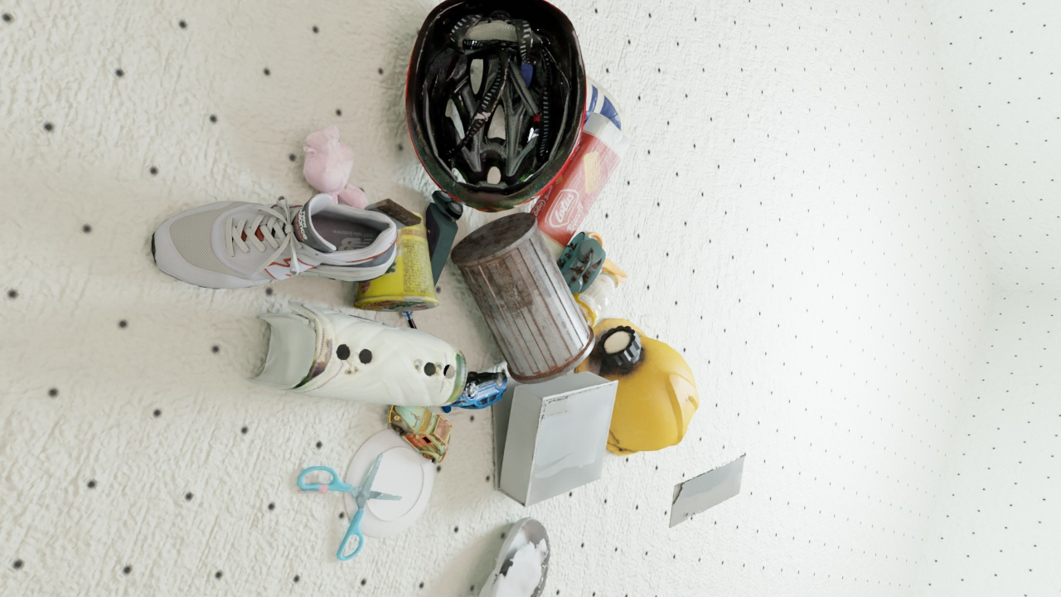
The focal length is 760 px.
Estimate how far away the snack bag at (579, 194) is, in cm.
108.8
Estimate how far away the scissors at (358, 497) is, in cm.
88.8
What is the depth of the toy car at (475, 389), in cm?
99.6
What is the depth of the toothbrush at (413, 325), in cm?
97.3
